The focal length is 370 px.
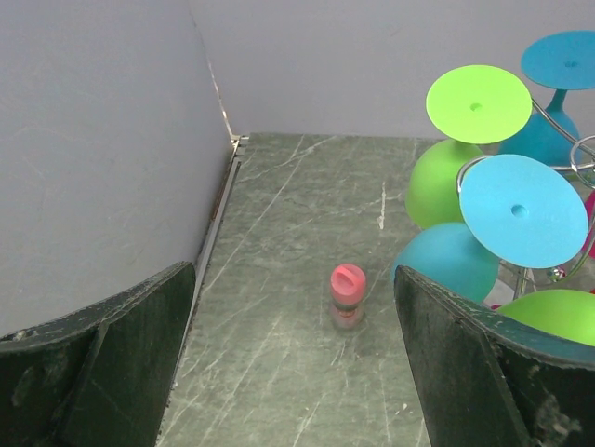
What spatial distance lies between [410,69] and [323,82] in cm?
14.9

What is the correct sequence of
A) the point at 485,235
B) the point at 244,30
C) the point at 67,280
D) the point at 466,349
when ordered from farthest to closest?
the point at 244,30
the point at 67,280
the point at 485,235
the point at 466,349

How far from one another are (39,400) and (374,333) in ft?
1.631

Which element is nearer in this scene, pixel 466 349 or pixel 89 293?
pixel 466 349

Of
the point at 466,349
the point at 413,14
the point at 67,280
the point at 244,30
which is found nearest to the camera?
the point at 466,349

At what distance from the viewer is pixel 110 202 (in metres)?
0.398

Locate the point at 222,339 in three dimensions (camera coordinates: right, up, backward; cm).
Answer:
(-10.8, -16.6, -53.2)

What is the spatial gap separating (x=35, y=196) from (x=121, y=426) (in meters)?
0.287

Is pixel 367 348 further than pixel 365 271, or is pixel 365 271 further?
pixel 365 271

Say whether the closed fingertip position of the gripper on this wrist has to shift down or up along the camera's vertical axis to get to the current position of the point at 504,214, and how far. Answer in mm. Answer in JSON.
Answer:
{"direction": "up", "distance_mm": 26}

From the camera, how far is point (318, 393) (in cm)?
48.1

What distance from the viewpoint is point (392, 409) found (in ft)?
1.516

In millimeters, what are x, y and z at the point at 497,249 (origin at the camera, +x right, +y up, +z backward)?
(114, -13, -205)

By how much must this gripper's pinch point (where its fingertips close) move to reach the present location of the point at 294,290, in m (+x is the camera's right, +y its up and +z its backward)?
(-0.005, -0.081, -0.417)

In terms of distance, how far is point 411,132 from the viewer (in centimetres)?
71.8

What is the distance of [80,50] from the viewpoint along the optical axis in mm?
344

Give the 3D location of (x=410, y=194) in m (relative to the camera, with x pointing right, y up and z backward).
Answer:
(0.126, 0.035, -0.402)

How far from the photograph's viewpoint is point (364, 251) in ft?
1.943

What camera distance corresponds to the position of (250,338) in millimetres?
530

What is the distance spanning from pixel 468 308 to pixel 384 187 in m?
0.584

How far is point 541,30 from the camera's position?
0.529 meters

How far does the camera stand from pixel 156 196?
0.494 metres

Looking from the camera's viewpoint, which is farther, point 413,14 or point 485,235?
point 413,14

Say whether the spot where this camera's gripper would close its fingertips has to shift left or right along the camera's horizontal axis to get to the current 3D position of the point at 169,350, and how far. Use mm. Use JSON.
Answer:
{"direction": "left", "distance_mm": 44}

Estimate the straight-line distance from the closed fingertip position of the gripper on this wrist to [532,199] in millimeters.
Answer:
164

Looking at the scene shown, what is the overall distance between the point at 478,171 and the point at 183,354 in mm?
463

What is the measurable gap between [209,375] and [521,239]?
1.433 feet
